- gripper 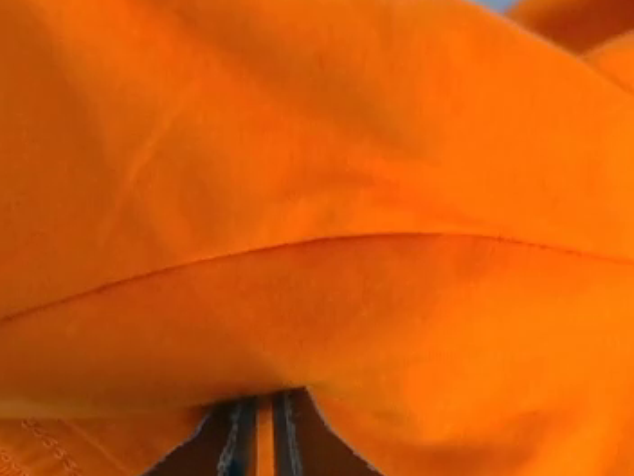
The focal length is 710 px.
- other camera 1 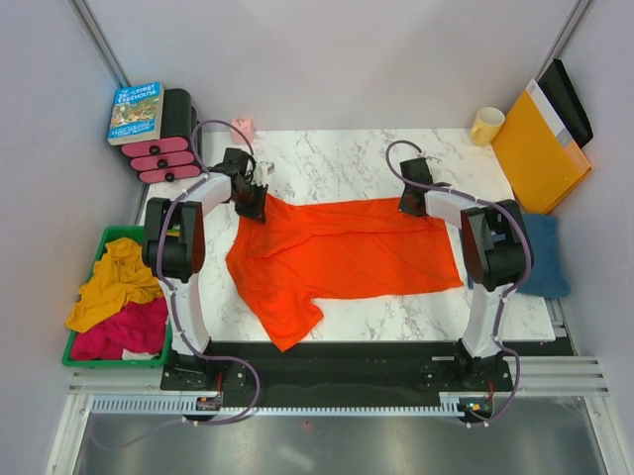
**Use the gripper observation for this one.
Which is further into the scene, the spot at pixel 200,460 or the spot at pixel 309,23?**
the spot at pixel 309,23

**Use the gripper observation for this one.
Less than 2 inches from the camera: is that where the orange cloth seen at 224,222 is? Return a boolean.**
false

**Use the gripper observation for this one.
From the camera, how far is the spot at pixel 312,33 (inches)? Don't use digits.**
five inches

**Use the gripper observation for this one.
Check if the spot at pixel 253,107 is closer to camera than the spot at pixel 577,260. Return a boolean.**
true

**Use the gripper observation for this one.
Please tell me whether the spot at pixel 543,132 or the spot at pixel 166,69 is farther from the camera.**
the spot at pixel 543,132

